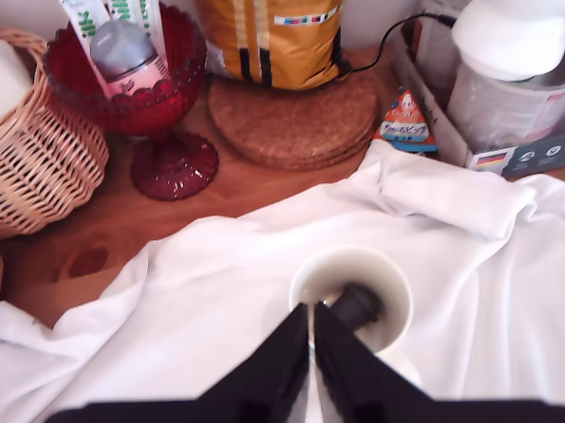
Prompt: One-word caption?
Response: Tabletop

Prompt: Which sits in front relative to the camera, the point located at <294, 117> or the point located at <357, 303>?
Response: the point located at <357, 303>

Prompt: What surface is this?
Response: It's a wooden surface partly covered by a white cloth.

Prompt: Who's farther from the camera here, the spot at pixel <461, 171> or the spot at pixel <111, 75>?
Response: the spot at pixel <461, 171>

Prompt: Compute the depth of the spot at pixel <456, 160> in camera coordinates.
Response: 41.9 cm

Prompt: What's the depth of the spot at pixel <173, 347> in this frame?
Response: 35.1 cm

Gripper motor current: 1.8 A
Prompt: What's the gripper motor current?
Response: The gripper motor current is 1.8 A.

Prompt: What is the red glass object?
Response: It's a footed bowl with a scalloped rim.

